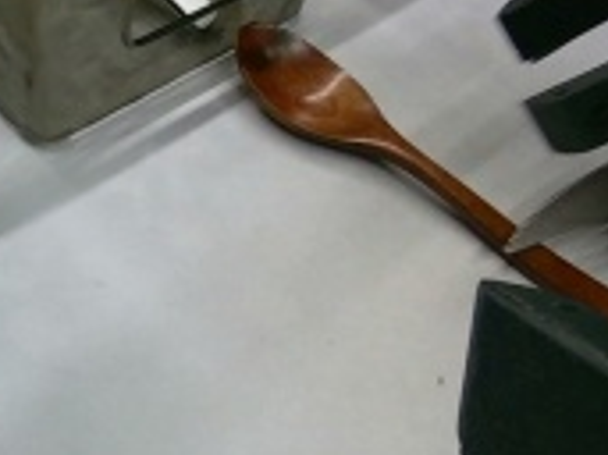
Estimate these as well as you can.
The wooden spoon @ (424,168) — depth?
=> 302 millimetres, roughly.
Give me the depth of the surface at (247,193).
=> Around 283 millimetres.
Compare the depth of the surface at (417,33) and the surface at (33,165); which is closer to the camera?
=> the surface at (33,165)
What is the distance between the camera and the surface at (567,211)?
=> The camera is 309 millimetres from the surface at (567,211).
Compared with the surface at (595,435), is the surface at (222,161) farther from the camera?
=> yes
